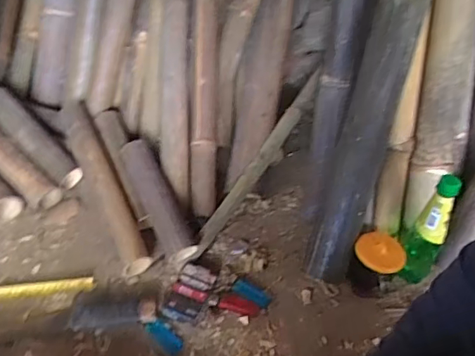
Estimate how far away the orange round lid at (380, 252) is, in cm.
81.7
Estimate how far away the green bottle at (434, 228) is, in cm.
82.4
